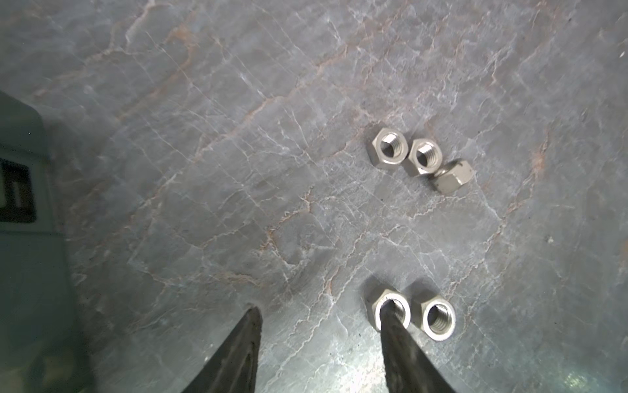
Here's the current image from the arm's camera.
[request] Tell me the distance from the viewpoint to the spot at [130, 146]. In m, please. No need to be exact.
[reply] 0.13m
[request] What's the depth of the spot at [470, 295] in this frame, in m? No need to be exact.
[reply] 0.15m
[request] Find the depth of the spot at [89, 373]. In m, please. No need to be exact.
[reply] 0.11m
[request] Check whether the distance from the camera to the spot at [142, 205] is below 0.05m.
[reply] No
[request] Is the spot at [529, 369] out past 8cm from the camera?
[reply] Yes
